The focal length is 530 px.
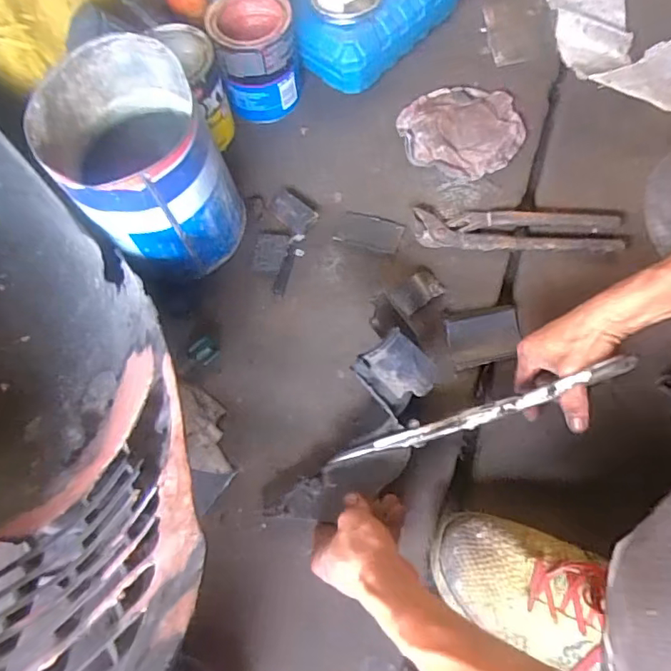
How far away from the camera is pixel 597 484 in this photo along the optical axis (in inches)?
20.55

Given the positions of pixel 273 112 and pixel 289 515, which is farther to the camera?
pixel 273 112

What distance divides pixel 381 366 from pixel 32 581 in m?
0.321

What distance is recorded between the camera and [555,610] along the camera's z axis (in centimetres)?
43.6

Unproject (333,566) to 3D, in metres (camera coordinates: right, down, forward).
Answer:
(-0.002, 0.189, 0.437)

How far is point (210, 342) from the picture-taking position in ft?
1.918

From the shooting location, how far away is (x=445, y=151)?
65.6cm

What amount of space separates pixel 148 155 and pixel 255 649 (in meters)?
0.527

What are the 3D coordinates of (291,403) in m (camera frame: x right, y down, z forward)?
(-0.048, 0.074, 0.577)

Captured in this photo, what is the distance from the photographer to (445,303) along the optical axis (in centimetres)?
60.3

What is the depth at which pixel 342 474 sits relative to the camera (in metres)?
0.514

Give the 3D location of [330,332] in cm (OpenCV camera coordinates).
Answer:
(-0.6, -0.4, 60.4)

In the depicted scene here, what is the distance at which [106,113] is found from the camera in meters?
0.568

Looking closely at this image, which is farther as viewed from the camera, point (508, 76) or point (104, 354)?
point (508, 76)

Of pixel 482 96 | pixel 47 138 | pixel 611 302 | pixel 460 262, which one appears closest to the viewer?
pixel 611 302

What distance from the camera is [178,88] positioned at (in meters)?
0.548

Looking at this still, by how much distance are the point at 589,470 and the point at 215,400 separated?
0.390 meters

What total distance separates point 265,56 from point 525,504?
57.4 centimetres

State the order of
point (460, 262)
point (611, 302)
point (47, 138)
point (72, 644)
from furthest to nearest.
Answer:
point (460, 262)
point (47, 138)
point (611, 302)
point (72, 644)

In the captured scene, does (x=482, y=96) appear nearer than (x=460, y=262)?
No

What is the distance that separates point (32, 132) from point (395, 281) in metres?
0.391

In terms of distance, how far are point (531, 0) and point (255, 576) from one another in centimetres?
82.9

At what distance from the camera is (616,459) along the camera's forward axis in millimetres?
527
